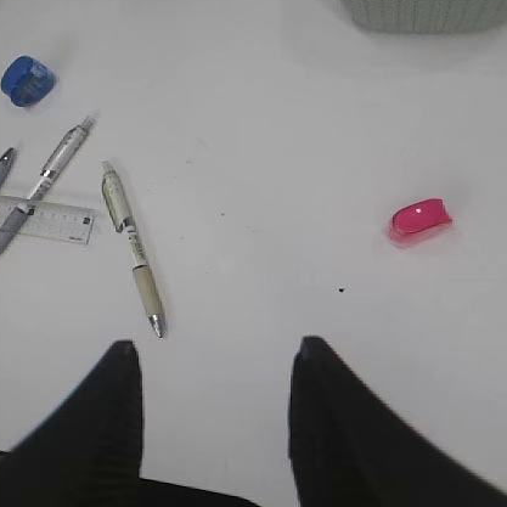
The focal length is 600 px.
Which border of the frame, left or right, lies furthest from the pink sharpener at (421,220)? Format: JSON Answer: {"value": "left"}
After rotating the image a quarter turn to the left, would the blue sharpener at (27,80) sit above or below the pink sharpener at (421,220)? Format: JSON Answer: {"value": "below"}
If you spun the picture half a turn, which of the blue sharpener at (27,80) or the pink sharpener at (421,220) would sit lower in the frame? Format: JSON Answer: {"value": "the blue sharpener"}
Assuming grippers parked at each side edge of the image and the closer one picks things up, will the left gripper pick up the blue sharpener at (27,80)? Format: JSON Answer: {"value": "yes"}
